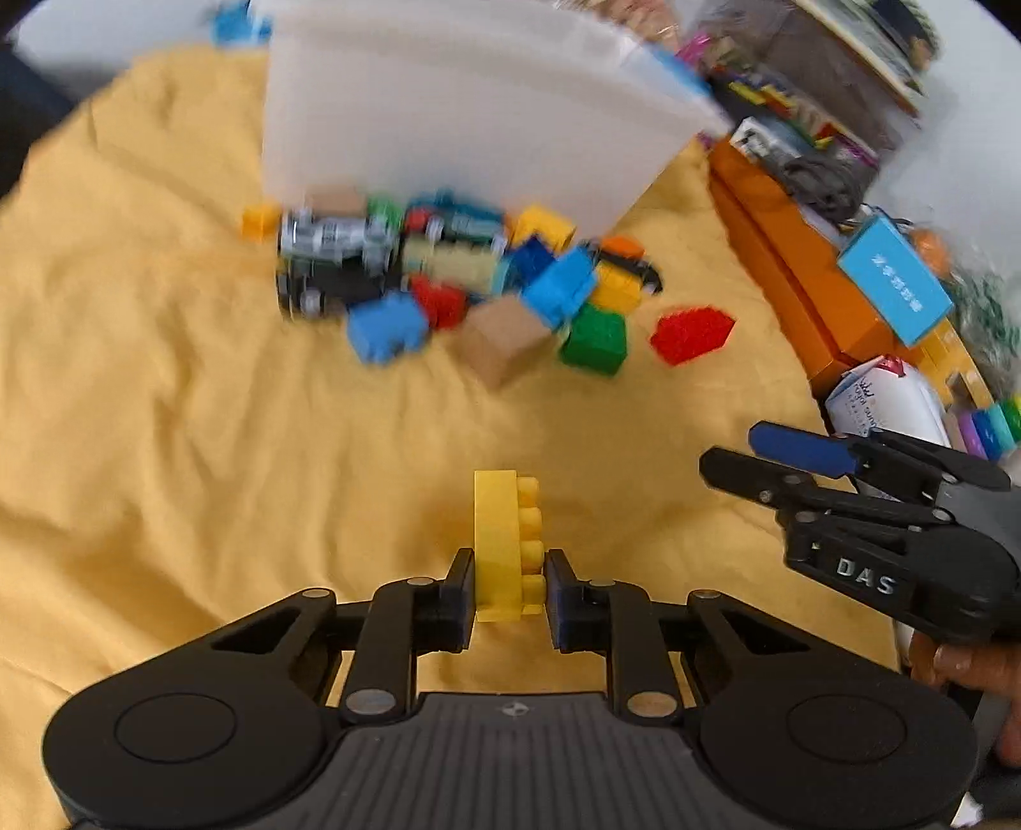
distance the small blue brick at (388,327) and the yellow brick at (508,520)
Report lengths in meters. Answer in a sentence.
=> Taking depth into account, the small blue brick at (388,327) and the yellow brick at (508,520) are 0.104 m apart.
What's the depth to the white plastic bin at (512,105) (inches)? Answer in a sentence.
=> From the lens, the white plastic bin at (512,105) is about 7.7 in away.
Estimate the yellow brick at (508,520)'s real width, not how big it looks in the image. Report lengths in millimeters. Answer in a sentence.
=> To grasp the yellow brick at (508,520), the gripper must open about 20 mm.
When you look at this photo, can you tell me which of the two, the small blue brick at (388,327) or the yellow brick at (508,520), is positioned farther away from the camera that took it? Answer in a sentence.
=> As for the small blue brick at (388,327) and the yellow brick at (508,520), the farther away is the small blue brick.
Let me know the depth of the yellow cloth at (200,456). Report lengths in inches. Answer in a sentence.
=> Looking through the camera, the yellow cloth at (200,456) is about 6.0 in away.
